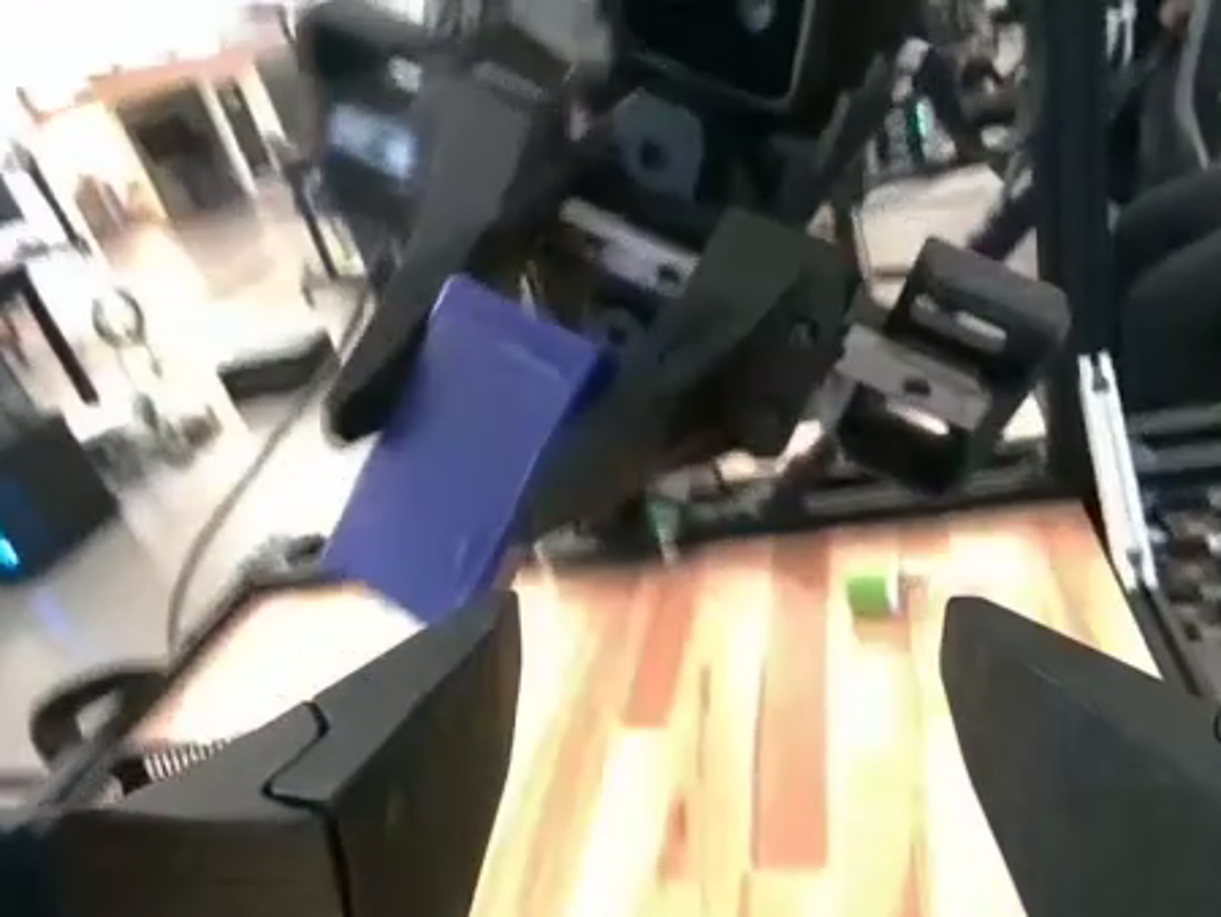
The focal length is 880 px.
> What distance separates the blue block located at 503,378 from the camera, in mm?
156 millimeters
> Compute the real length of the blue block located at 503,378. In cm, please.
5.6 centimeters
